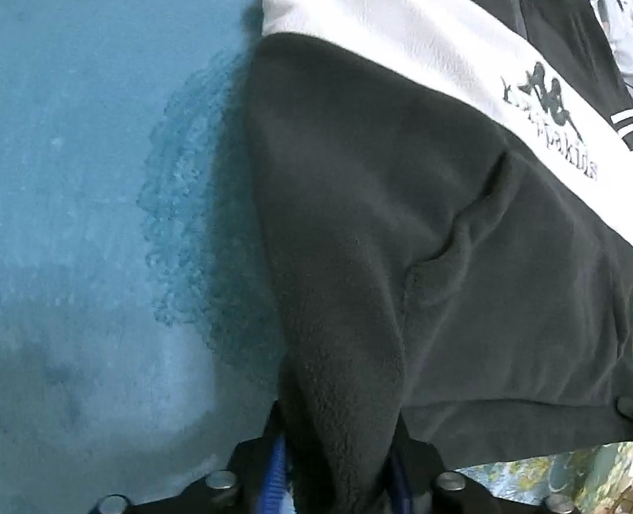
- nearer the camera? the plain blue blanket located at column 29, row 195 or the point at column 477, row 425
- the plain blue blanket located at column 29, row 195
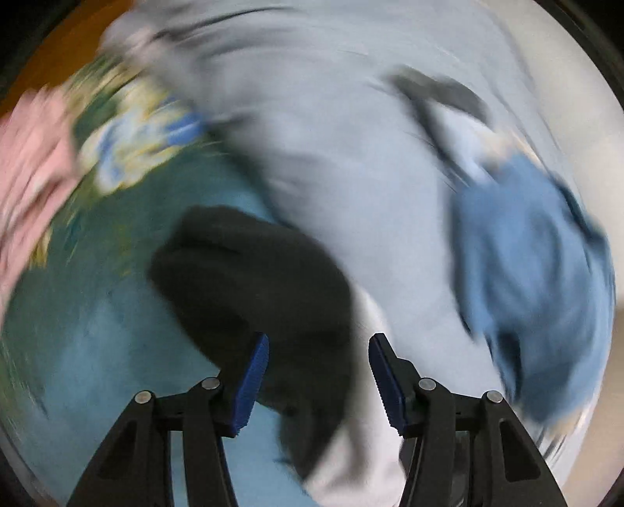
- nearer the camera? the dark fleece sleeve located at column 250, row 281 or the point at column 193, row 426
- the point at column 193, row 426
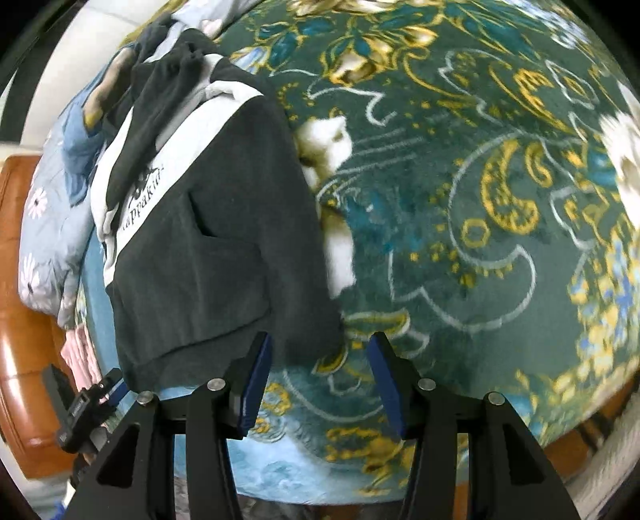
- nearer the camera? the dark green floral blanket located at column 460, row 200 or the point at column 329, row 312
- the dark green floral blanket located at column 460, row 200
